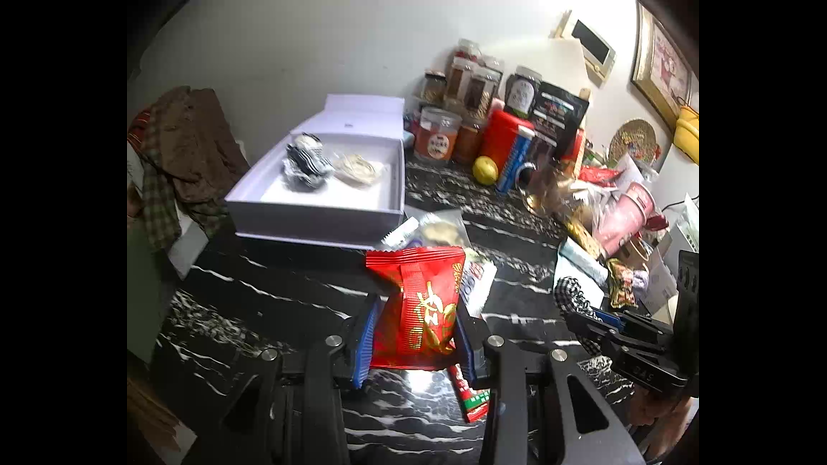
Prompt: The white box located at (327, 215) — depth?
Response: 22 cm.

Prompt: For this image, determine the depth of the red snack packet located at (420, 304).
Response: 9 cm.

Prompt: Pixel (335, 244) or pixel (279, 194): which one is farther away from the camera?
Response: Pixel (279, 194).

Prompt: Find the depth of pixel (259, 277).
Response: 20 cm.

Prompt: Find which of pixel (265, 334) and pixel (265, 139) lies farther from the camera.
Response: Pixel (265, 139).

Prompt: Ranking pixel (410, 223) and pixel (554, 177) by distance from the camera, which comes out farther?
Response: Pixel (554, 177).

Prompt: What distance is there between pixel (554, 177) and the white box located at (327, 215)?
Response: 37 cm.

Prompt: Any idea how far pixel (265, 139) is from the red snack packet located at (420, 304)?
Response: 88 cm.

